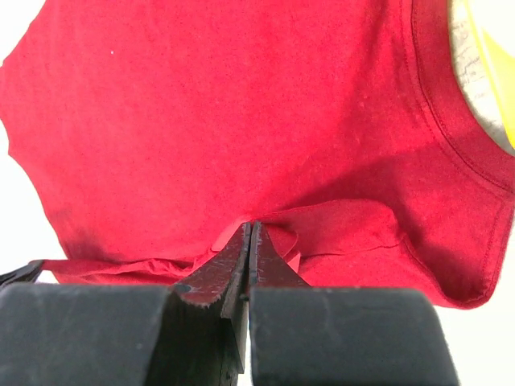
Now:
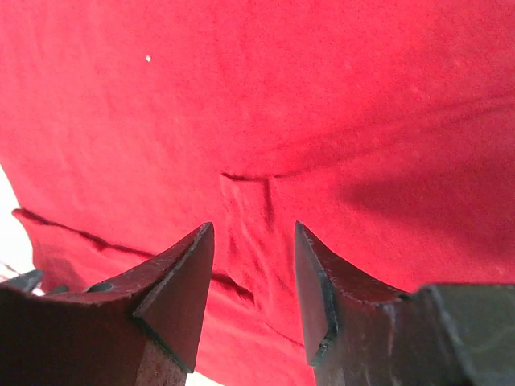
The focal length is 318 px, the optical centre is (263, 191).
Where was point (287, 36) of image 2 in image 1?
[172, 19]
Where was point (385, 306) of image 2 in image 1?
on the gripper
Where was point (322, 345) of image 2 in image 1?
on the gripper
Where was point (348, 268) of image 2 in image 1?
on the gripper
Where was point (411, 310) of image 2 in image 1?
on the gripper
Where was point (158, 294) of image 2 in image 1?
on the gripper
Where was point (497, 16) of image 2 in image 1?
out of view
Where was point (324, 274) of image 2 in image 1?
on the gripper
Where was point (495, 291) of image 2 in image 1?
on the gripper
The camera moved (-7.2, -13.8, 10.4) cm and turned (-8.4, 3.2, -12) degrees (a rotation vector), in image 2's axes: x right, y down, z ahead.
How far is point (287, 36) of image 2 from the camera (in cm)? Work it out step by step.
Same point in image 1: (172, 19)
Lens distortion: small
Corrected for the turn = (172, 19) rotated by (8.4, -3.2, 12) degrees = (190, -70)
Shift in y = -70 - 36 = -106 px
Pixels from centre = -70 - 191 = -261 px
Depth = (focal length * move down - pixels from centre * move ahead) / shift = (318 * (-13.8) - (-261) * 10.4) / (-106) = (-4388.4 - (-2714.4)) / (-106) = -1674 / (-106) = 15.8 cm
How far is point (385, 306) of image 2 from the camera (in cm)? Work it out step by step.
Same point in image 1: it moves with the camera, so can't triangulate
Depth ≈ 4.2 cm
